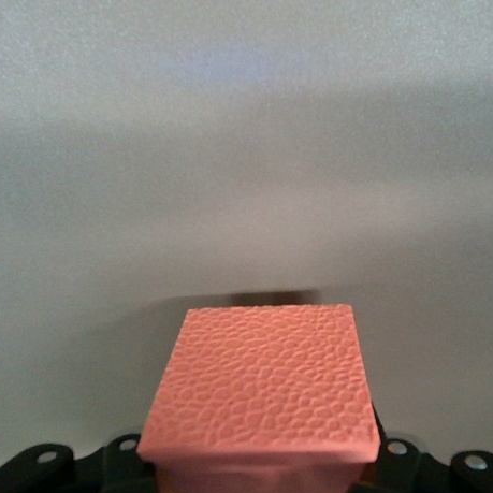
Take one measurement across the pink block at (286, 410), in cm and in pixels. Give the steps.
True size: about 5.8 cm
Edges: (150, 410), (372, 410)
Size in pixels = 372 - 150 = 222 px
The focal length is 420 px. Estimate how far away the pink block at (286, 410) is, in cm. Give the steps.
Depth = focal length * true size / size in pixels = 420 * 5.8 / 222 = 11.0 cm
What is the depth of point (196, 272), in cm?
16.3
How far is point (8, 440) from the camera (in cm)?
18.9
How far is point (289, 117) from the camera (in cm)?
14.3
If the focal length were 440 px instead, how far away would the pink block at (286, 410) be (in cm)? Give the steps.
Depth = focal length * true size / size in pixels = 440 * 5.8 / 222 = 11.5 cm
